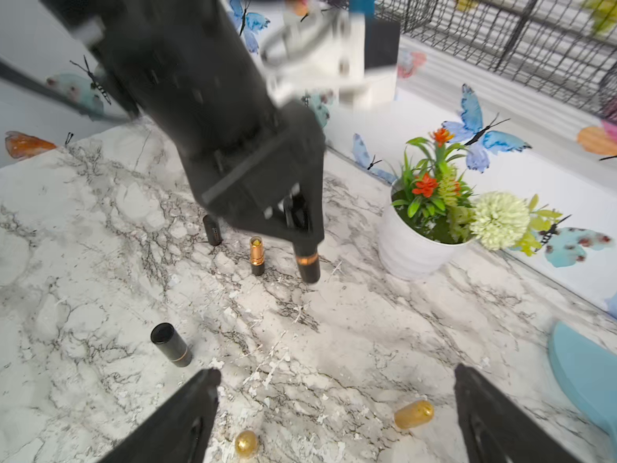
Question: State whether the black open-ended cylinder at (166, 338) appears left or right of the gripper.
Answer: left

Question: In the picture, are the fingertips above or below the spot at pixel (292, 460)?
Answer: above

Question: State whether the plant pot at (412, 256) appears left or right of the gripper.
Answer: right

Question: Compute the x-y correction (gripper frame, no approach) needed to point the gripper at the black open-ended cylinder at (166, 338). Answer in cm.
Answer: 15.1 centimetres left, 10.0 centimetres down

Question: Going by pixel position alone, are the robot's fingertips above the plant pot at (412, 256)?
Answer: no

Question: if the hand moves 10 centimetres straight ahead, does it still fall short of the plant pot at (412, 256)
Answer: yes

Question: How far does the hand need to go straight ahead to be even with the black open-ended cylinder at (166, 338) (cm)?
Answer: 11.3 centimetres

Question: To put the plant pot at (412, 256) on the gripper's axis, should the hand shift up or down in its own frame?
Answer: down

